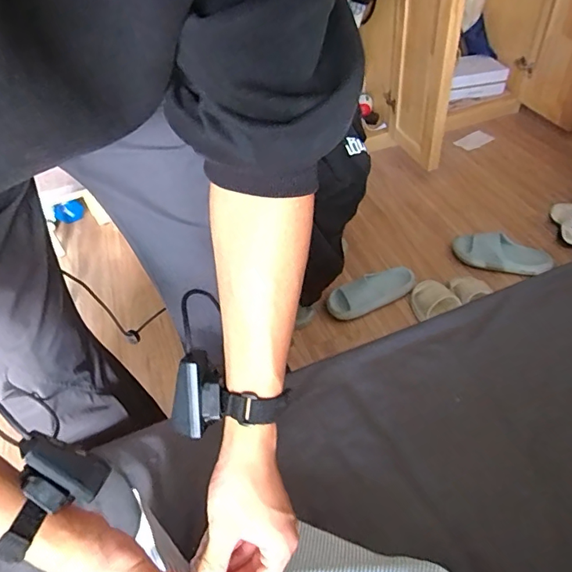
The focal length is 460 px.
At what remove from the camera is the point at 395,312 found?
1.26m

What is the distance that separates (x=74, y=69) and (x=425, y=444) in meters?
0.55

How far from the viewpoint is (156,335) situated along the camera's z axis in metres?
1.27

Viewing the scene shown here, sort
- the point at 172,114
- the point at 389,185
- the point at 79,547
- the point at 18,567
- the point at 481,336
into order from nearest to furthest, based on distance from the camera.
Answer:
the point at 172,114 < the point at 79,547 < the point at 18,567 < the point at 481,336 < the point at 389,185

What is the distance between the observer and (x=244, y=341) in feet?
1.25

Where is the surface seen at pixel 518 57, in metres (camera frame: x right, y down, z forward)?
(0.957, -0.942, 1.902)

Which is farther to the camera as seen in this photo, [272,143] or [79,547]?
[79,547]

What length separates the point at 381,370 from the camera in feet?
2.23

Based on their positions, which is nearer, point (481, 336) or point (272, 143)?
point (272, 143)

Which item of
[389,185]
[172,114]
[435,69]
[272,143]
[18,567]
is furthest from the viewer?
[389,185]

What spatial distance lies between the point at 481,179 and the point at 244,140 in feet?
5.22

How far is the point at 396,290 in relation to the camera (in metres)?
1.29

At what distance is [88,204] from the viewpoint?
65.09 inches

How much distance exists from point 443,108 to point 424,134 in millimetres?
112

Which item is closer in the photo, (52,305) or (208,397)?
(208,397)

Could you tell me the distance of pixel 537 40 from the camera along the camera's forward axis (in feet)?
5.92

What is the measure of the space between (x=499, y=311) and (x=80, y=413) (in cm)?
65.4

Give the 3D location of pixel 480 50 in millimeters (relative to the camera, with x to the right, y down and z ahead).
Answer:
(863, -1046, 2048)

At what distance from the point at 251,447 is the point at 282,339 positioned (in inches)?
3.70

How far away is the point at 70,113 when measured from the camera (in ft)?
0.88

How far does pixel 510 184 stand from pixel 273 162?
1590 mm

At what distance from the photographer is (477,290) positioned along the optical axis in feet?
4.00

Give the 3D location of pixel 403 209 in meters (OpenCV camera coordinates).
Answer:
(0.409, -0.266, 1.606)
